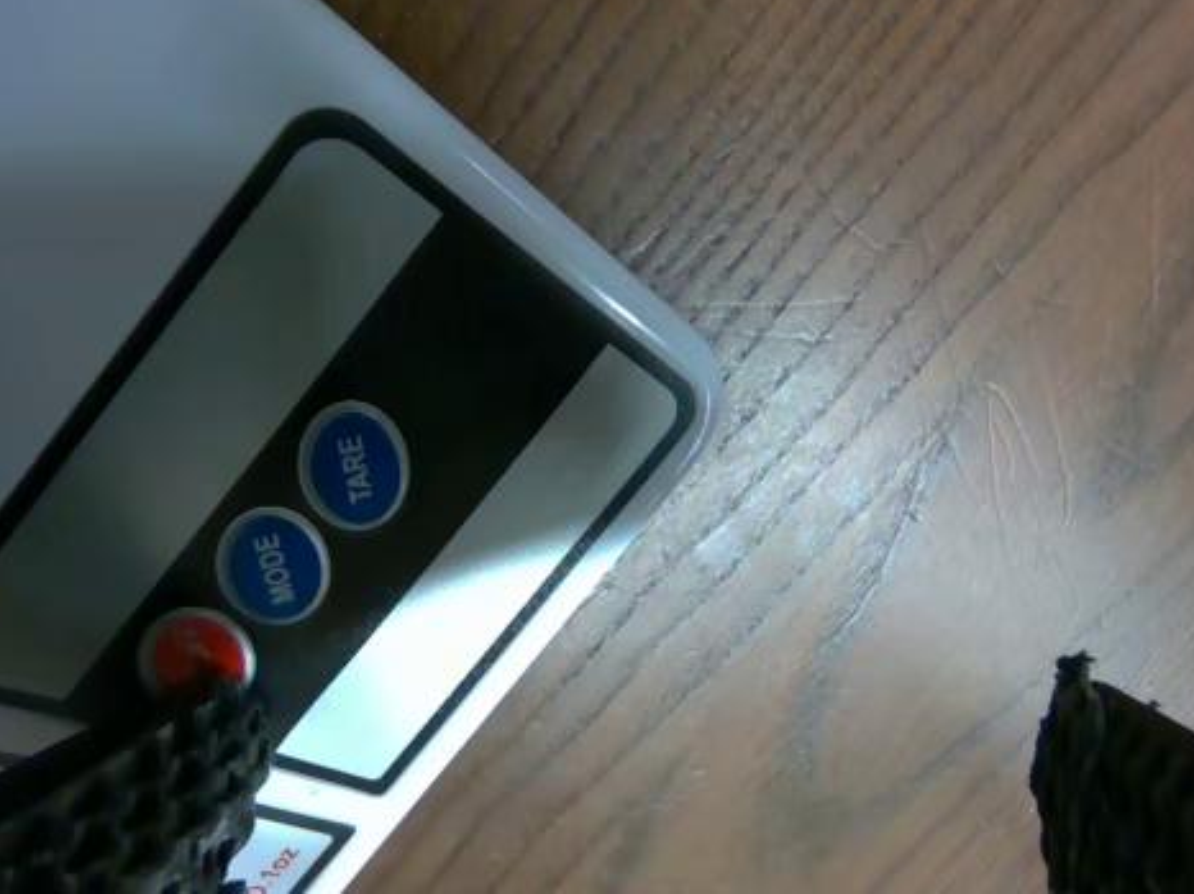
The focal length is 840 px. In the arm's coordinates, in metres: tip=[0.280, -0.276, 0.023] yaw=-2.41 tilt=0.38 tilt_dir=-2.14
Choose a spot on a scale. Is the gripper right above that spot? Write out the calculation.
Scale: at (275, 406)
Going straight down, the gripper lands at: (589, 628)
Error right in the picture ≈ -0.034 m
Error up in the picture ≈ 0.039 m
Picture right, in the arm's axes = (cos(yaw), sin(yaw)) = (cos(-2.41), sin(-2.41)) = (-0.744, -0.668)
Picture up, in the arm's axes = (-sin(yaw), cos(yaw)) = (0.668, -0.744)
Move = error right · picture right + error up · picture up = -0.034 · (-0.744, -0.668) + 0.039 · (0.668, -0.744) = (0.051, -0.006) m
New position = tip + move = (0.280, -0.276) + (0.051, -0.006) = (0.331, -0.282) m
Length of the move = √(0.051² + (-0.006)²) = 0.051 m
Lined up (within 0.02 m)? 0.051 ≥ 0.02, so no
